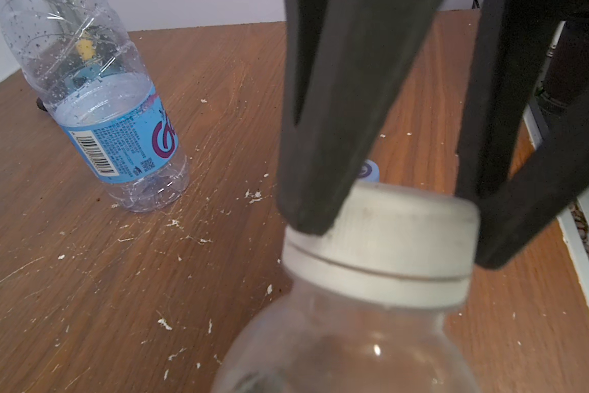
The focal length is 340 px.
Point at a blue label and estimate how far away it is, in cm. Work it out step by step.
Pixel: (126, 146)
Endpoints: (113, 118), (139, 178)
Apparent span = √((139 - 113)² + (178 - 118)²) = 65 px
Actual span ≈ 4.5 cm
Depth = focal length × actual span / apparent span = 340 × 4.5 / 65 = 23.5 cm
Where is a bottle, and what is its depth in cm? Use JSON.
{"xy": [65, 33], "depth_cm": 20.1}
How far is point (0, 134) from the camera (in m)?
0.42
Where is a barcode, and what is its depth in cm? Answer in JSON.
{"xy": [85, 138], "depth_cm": 23.6}
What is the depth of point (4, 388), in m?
0.21
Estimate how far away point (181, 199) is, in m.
0.30
